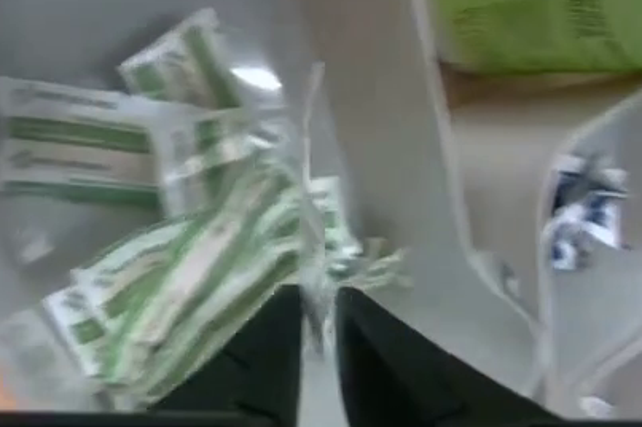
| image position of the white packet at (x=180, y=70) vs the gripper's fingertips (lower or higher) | higher |
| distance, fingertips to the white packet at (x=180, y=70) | 3.5 in |
